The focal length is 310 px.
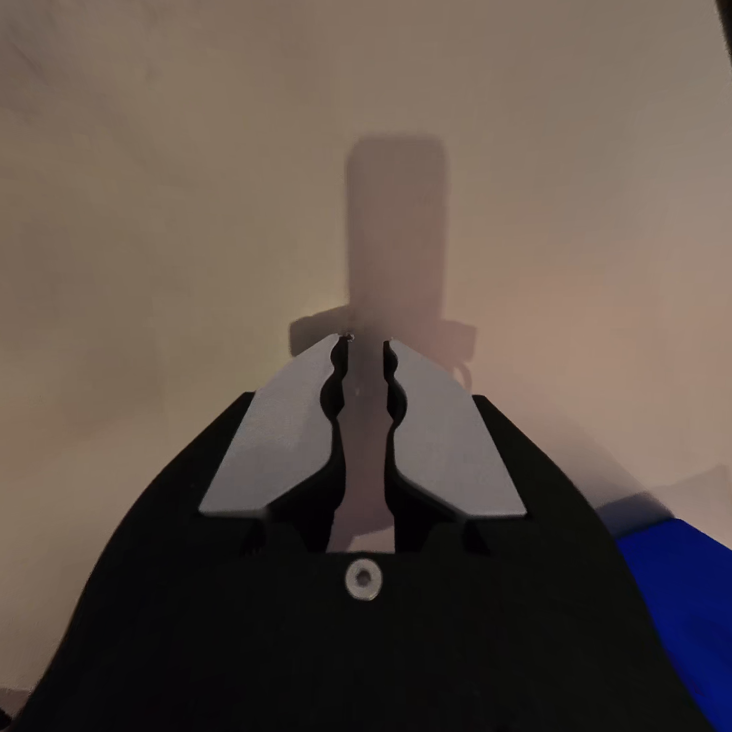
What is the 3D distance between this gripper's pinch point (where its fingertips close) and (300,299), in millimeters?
44

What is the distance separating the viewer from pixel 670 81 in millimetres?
135

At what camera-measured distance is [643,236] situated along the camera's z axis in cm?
15.1

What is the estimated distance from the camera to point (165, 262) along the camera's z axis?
15.4cm

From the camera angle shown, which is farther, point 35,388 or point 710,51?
point 35,388

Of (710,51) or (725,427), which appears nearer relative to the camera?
(710,51)

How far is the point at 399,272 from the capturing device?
0.15 meters

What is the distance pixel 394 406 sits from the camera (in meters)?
0.10

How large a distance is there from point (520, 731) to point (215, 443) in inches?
2.84

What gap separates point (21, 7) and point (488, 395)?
10.84 inches

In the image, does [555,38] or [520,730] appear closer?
[520,730]

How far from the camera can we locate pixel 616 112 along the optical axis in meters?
0.14

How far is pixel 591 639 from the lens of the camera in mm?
43

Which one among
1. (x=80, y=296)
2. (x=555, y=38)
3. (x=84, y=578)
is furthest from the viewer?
(x=84, y=578)

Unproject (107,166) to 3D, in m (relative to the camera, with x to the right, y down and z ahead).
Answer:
(-0.121, -0.094, 0.144)

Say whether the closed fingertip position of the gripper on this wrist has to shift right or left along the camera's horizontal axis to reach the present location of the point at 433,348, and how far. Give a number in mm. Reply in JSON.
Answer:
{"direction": "right", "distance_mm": 37}

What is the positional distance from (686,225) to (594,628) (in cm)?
19.2

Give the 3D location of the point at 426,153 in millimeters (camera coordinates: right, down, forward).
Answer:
(28, -99, 143)

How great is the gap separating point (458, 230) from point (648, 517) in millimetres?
207

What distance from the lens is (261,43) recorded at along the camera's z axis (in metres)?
0.13

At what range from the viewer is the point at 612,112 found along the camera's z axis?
138 mm

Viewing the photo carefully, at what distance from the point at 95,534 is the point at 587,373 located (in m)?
0.31

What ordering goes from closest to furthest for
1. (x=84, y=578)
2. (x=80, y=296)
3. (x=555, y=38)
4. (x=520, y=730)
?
(x=520, y=730) < (x=555, y=38) < (x=80, y=296) < (x=84, y=578)

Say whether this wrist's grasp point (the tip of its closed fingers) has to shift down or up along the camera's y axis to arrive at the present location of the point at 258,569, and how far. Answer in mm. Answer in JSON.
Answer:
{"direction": "down", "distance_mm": 43}

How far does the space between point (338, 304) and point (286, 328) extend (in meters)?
0.03

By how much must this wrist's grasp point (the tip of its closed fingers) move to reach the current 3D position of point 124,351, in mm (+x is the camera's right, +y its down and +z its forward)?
(-130, 2, 23)

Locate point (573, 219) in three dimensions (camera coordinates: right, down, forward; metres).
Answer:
(0.101, -0.071, 0.149)
